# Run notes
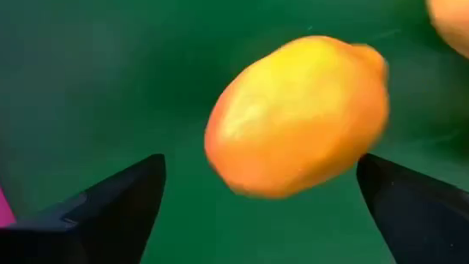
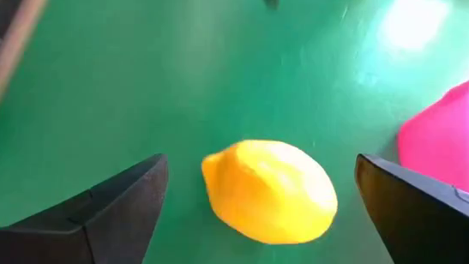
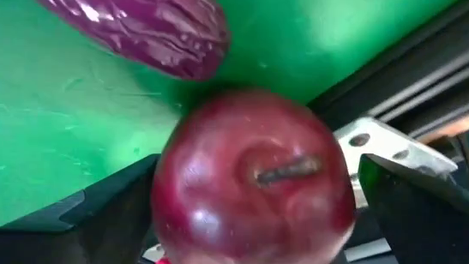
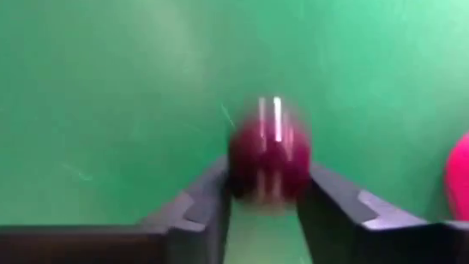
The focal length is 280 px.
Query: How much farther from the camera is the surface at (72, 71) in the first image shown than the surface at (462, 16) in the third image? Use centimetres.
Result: 3.7 cm
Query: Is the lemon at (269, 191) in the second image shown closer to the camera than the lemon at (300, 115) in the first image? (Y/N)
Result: N
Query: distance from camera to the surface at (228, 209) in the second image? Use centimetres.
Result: 12.3 cm
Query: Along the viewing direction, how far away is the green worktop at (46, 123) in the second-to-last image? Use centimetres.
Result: 10.8 cm
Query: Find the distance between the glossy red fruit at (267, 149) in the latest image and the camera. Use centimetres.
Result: 8.5 cm
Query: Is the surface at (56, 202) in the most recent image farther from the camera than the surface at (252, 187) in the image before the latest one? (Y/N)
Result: Y
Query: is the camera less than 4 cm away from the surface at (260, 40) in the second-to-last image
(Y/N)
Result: N
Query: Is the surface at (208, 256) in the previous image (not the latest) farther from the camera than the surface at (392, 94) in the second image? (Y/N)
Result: N
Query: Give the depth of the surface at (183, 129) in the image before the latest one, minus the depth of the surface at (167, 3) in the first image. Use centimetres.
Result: -3.0 cm
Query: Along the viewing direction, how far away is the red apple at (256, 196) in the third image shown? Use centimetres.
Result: 7.8 cm
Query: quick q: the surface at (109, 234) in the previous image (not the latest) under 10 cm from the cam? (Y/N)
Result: Y
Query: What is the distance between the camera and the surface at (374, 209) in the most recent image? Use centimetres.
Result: 6.4 cm
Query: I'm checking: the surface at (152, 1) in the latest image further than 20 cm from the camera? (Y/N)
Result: N
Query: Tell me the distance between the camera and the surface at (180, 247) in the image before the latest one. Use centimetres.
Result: 8.0 cm
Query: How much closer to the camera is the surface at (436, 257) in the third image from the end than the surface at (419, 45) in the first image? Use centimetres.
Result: 5.6 cm
